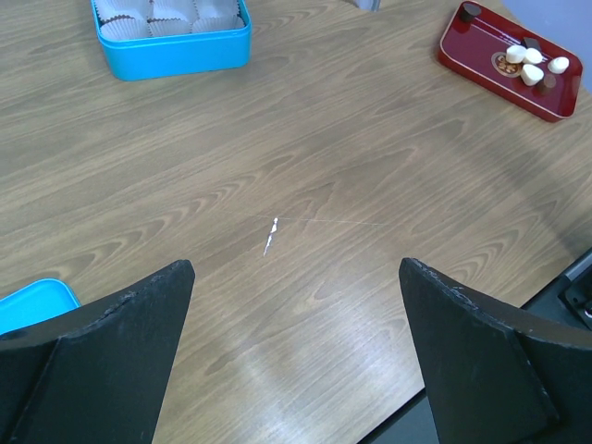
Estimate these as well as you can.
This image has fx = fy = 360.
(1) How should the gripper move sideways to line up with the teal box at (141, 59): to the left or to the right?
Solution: left
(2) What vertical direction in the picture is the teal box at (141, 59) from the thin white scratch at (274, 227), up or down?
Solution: up
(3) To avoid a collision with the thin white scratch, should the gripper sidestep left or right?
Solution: right
